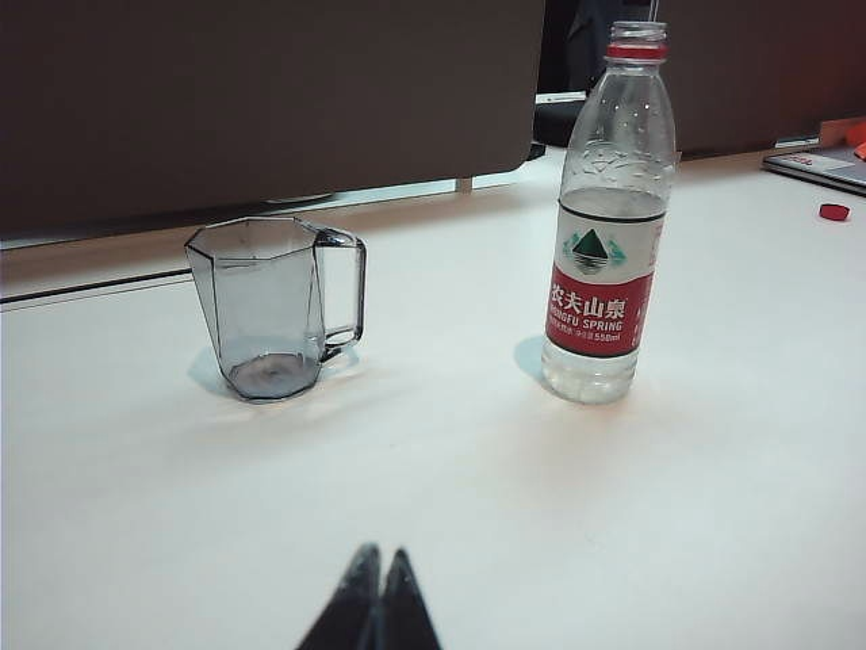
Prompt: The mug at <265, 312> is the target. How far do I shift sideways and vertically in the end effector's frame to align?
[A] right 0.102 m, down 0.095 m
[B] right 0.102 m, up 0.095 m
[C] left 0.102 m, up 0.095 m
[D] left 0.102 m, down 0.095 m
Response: D

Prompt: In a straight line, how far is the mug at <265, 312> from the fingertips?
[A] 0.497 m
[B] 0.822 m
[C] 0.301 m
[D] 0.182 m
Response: C

